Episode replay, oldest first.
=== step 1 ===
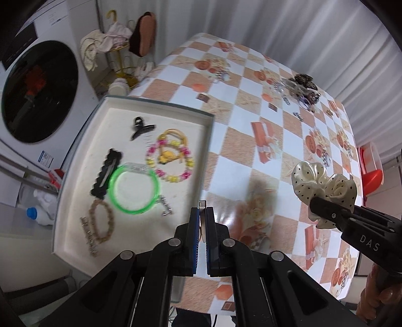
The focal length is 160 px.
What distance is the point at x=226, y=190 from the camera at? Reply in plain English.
25.0 centimeters from the camera.

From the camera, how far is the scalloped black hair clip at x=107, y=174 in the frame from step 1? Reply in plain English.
I'd estimate 21.0 centimeters.

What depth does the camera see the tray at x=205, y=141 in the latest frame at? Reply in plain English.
Depth: 26.6 centimeters.

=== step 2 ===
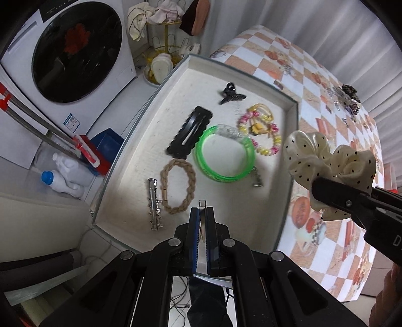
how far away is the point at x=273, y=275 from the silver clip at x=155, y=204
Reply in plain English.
Roughly 15.3 centimeters.

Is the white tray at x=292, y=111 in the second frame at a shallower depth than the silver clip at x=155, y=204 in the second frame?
no

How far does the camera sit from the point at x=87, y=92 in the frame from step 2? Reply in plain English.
Somewhere near 55.2 centimeters.

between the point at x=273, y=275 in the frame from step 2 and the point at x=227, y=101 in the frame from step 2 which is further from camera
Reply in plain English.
The point at x=227, y=101 in the frame from step 2 is farther.

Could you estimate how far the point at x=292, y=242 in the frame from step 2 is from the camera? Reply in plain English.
About 19.7 centimeters.

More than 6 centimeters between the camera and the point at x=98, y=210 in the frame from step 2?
yes

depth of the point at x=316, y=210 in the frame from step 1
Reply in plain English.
13.9 centimeters, roughly.

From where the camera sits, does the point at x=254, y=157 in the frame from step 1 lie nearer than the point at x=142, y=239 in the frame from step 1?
no

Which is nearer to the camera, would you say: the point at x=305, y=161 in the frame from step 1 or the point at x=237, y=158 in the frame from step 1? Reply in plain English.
Pretty sure it's the point at x=305, y=161 in the frame from step 1.

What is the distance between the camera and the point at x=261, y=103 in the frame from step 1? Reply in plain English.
Estimated at 33.7 centimeters.

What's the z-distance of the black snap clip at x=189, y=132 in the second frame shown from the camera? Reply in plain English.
Looks like 20.3 centimeters.

